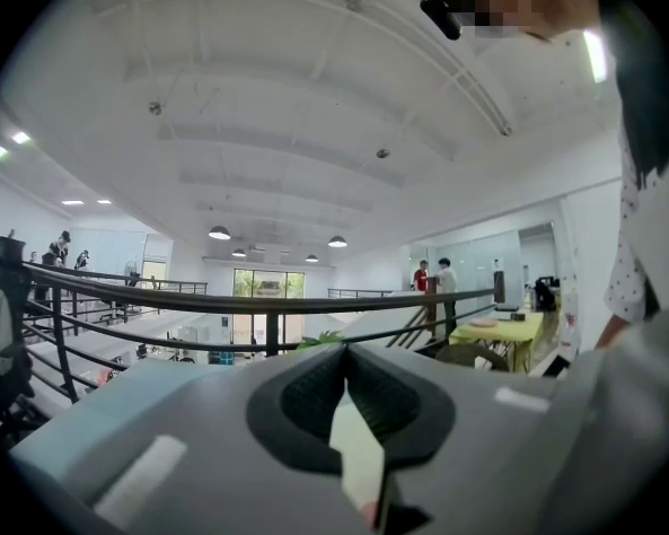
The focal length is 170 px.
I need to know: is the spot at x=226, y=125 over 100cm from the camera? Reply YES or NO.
YES
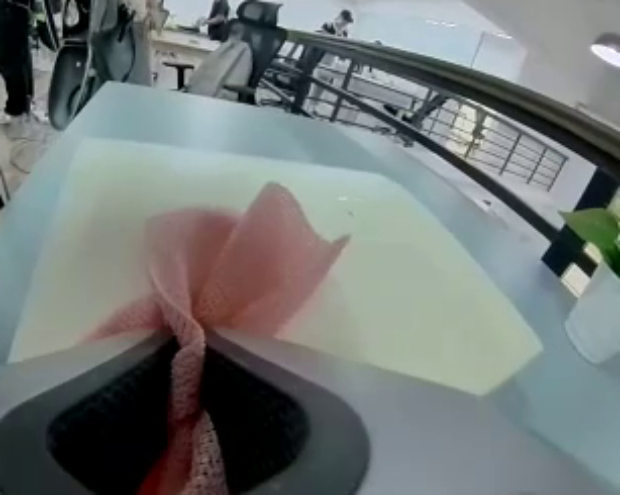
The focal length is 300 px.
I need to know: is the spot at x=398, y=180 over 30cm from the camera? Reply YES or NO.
YES
